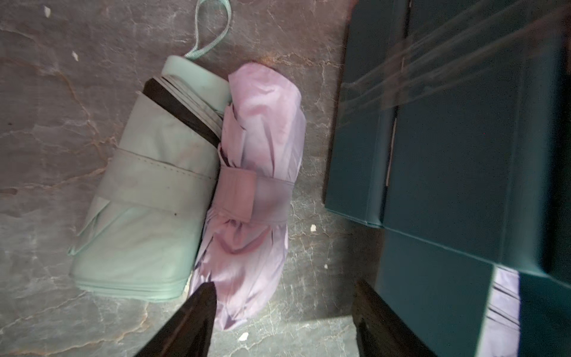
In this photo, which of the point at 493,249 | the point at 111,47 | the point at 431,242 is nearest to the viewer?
the point at 493,249

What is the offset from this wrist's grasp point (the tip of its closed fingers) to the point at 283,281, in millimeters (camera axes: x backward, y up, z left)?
(-106, -47, 0)

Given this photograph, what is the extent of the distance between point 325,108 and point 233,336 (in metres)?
0.23

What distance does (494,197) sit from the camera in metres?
0.09

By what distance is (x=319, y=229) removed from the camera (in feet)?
0.70

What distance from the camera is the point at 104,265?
122 mm

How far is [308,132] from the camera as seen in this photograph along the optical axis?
20.7cm

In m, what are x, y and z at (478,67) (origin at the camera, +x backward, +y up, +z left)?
(-0.096, 0.049, -0.094)

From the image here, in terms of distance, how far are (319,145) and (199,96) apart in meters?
0.12

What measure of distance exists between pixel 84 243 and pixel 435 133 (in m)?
0.21

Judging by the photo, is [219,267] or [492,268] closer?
[492,268]

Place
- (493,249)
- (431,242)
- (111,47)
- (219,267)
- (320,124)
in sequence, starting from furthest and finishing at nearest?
(320,124)
(111,47)
(219,267)
(431,242)
(493,249)

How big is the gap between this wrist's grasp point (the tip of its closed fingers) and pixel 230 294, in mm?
47

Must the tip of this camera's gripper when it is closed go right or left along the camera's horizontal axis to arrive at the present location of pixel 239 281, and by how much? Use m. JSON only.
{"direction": "left", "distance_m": 0.027}

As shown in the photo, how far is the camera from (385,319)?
69mm

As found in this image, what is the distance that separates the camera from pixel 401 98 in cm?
13.5

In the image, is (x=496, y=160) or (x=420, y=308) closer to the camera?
(x=496, y=160)

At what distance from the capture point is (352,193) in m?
0.17

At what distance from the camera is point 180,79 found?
0.458 ft

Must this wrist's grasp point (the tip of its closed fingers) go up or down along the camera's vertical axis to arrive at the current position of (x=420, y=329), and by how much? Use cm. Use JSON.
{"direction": "down", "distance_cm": 2.7}

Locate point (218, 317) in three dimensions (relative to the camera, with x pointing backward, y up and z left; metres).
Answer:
(-0.129, -0.084, 0.041)

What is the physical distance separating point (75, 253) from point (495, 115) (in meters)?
0.23

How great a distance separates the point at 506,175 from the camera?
83mm

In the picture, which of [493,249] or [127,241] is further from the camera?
[127,241]

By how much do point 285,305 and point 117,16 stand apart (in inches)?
10.68

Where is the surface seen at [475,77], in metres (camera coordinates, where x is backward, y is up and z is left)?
(-0.097, 0.045, -0.093)

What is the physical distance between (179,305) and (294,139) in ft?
0.53
